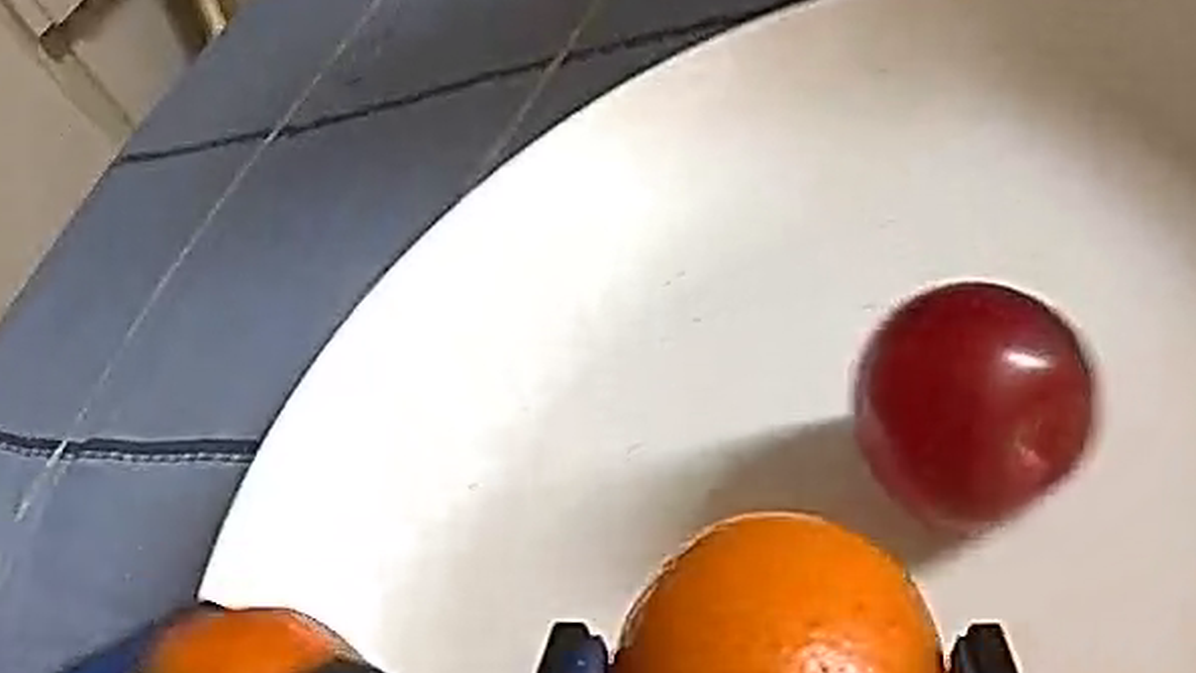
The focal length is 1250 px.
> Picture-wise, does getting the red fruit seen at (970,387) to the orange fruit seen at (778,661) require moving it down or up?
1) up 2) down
2
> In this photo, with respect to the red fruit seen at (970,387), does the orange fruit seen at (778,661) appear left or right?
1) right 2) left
2
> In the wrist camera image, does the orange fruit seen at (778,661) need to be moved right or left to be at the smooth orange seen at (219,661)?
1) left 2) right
1
